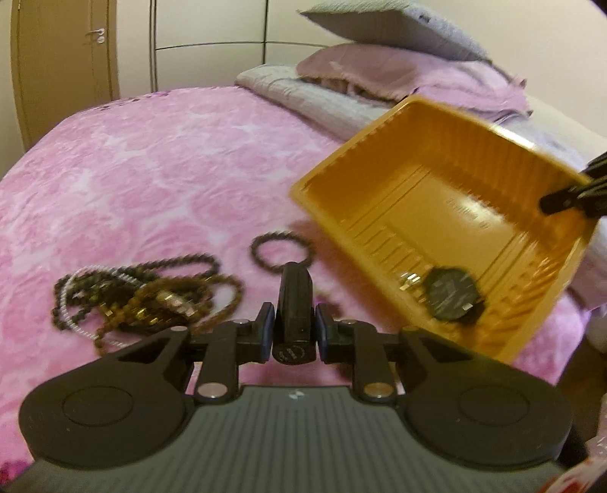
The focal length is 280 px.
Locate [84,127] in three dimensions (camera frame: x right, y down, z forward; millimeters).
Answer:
(-661, -356, 605)

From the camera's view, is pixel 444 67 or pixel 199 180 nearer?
pixel 199 180

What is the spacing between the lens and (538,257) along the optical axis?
0.197 m

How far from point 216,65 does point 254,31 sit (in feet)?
1.349

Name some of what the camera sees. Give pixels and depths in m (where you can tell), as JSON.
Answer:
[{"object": "wooden door", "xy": [63, 46]}, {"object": "plain beige wall", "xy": [7, 94]}, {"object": "bed", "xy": [150, 163], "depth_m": 0.435}]

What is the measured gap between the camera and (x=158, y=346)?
0.259 ft

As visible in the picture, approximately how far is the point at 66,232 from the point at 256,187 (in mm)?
268

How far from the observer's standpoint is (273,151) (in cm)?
50.3

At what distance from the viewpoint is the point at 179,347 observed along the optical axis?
0.079 m

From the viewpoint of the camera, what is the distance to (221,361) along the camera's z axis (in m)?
0.073

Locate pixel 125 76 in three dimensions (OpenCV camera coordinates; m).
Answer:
(-1.273, -1.214, 1.454)

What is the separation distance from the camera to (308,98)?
64.0 cm

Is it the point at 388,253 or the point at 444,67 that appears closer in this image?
the point at 388,253

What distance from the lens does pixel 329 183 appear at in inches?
12.05

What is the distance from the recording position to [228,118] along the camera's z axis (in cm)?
67.1

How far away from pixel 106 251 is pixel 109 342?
12.6 cm

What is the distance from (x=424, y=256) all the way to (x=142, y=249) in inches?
11.09
